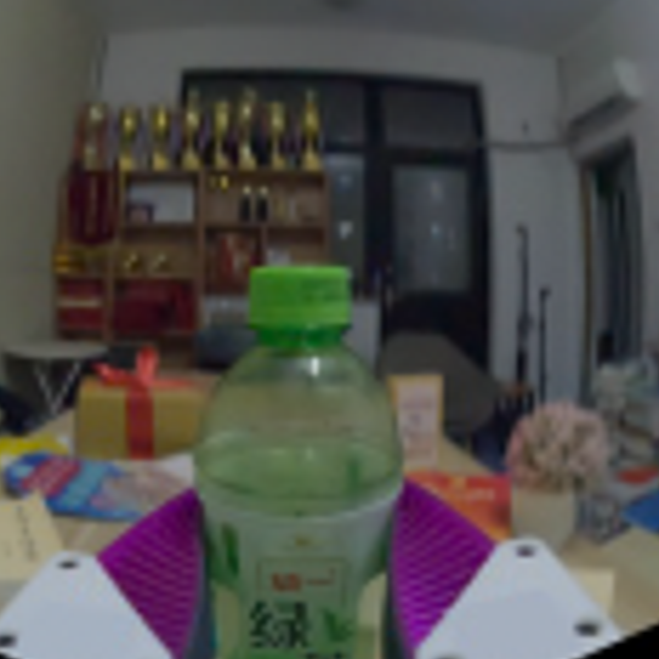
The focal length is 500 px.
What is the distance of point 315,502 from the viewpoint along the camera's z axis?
100 millimetres

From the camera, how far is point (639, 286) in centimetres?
292.5

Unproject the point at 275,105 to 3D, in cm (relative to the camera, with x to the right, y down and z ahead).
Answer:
(-35.8, -152.6, 313.5)

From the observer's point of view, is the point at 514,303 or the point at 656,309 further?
the point at 514,303

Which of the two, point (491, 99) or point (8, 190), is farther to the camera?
point (491, 99)

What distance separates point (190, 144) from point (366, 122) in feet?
4.124

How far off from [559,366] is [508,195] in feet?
4.533

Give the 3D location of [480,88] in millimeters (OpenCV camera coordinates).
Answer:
(1197, -1832, 3393)

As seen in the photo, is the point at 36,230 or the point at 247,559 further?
the point at 36,230

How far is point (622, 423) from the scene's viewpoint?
192.3cm

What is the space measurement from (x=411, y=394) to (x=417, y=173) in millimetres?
2968

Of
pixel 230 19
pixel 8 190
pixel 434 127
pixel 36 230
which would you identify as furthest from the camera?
pixel 434 127

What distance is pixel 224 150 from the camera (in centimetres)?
305.0

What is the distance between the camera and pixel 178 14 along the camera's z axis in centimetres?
280.7

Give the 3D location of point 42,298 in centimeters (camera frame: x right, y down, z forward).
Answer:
(-172.7, -15.7, 264.2)

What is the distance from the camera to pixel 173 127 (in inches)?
117.81

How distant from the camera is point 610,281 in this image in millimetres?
3301

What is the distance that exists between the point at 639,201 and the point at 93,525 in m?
3.373

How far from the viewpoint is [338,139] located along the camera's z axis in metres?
3.304

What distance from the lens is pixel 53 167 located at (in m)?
2.590

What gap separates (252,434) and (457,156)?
145.54 inches

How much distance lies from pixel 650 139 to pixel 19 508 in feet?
11.057

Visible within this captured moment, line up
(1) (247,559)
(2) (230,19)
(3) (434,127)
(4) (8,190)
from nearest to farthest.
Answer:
(1) (247,559) < (4) (8,190) < (2) (230,19) < (3) (434,127)
